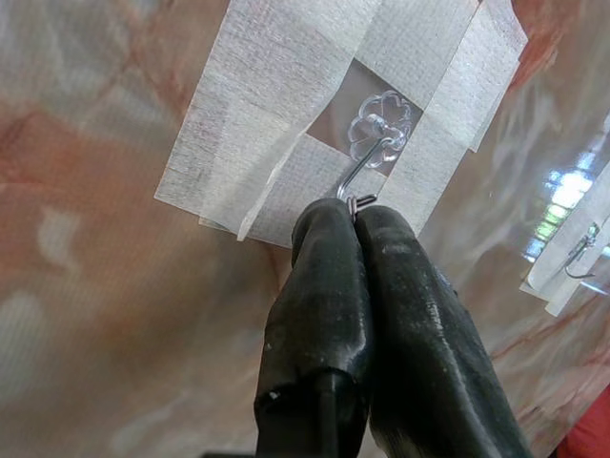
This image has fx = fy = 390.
Q: Is the surface at column 314, row 82 further back in the scene than the surface at column 513, row 131?
a. Yes
b. No
A: b. No
Q: Is the surface at column 28, row 230 further back in the scene than the surface at column 201, row 414?
a. No
b. Yes
A: a. No
Q: Is the surface at column 34, row 136 further back in the scene than the surface at column 489, row 268?
a. Yes
b. No
A: b. No
Q: If you measured straight from the surface at column 34, row 136 to the surface at column 513, row 131 with a ruler, what would you get?
a. 2.1 centimeters
b. 16.0 centimeters
c. 8.1 centimeters
d. 4.2 centimeters
A: b. 16.0 centimeters
Q: What is the depth value of the surface at column 50, row 310?
a. 9.4 centimeters
b. 15.7 centimeters
A: a. 9.4 centimeters
Q: how far between the surface at column 28, row 230 and the surface at column 489, row 268
a. 19.5 centimeters
b. 41.8 centimeters
A: a. 19.5 centimeters
Q: Can you measure the surface at column 50, row 310 to the surface at column 201, row 414?
a. 10.3 centimeters
b. 4.9 centimeters
c. 7.1 centimeters
d. 14.8 centimeters
A: c. 7.1 centimeters
